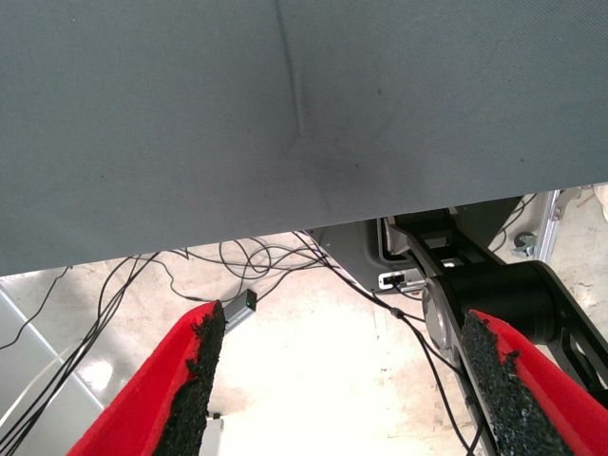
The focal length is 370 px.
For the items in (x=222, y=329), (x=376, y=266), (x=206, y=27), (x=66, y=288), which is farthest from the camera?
(x=66, y=288)

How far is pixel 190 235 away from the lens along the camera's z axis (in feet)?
0.841

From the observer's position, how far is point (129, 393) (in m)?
0.064

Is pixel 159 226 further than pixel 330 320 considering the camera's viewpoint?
No

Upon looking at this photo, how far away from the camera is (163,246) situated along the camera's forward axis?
0.261 meters

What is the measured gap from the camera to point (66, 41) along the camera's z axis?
18.6 centimetres

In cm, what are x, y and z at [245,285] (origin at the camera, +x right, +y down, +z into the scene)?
(-25.4, 20.9, 144.4)

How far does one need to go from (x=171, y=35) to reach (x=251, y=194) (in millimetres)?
99

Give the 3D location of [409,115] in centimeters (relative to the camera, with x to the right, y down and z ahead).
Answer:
(5.9, -6.9, 21.9)

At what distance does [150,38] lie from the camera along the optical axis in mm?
187

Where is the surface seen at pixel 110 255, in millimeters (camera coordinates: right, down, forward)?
(-144, 17, 263)

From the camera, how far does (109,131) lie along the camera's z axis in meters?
0.212

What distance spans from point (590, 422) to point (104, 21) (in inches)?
9.25

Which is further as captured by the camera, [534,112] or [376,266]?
[376,266]

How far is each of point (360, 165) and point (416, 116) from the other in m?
0.044

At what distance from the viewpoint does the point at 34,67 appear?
7.55 inches

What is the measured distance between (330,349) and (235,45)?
161.6 cm

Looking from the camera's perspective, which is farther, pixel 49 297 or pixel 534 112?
pixel 49 297

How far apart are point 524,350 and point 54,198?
26.5cm

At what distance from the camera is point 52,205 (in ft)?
0.778

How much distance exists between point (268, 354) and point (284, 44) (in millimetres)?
1637

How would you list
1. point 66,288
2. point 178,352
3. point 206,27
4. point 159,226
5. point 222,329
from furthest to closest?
point 66,288 > point 159,226 > point 206,27 > point 222,329 > point 178,352

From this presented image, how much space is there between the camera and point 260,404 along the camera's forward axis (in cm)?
190.1
